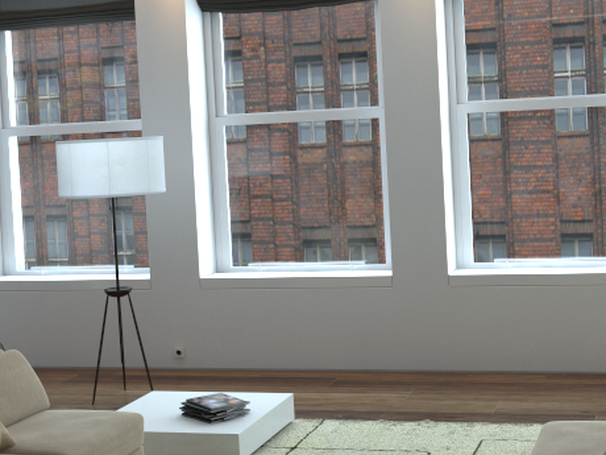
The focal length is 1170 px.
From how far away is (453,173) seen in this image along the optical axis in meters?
8.28

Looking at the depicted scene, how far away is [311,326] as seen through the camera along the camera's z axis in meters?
8.37

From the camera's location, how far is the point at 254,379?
8.24 meters

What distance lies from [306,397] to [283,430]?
0.88m

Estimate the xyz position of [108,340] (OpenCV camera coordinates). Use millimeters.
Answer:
(-1457, 846, 8872)

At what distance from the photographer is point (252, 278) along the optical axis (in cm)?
847

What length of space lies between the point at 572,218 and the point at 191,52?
2985mm

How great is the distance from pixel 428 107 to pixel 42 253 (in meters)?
3.40

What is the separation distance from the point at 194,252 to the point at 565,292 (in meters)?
2.68

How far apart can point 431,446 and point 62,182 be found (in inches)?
117

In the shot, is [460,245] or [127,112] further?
[127,112]

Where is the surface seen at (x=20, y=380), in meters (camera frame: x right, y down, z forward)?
(-1.39, 0.75, 5.85)

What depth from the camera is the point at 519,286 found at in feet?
25.9

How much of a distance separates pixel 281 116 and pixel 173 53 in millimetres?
914

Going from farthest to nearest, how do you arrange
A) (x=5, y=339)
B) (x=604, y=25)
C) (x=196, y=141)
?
(x=5, y=339)
(x=196, y=141)
(x=604, y=25)

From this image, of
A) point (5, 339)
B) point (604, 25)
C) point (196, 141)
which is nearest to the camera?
point (604, 25)

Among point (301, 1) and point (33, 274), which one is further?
point (33, 274)

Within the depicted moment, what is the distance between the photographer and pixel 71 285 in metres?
8.92

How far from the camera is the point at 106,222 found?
9.15 meters

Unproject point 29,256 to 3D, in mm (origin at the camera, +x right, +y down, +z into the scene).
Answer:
(-2174, 226, 9390)

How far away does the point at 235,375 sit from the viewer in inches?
331

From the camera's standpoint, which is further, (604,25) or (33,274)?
(33,274)

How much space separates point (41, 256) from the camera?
30.7ft
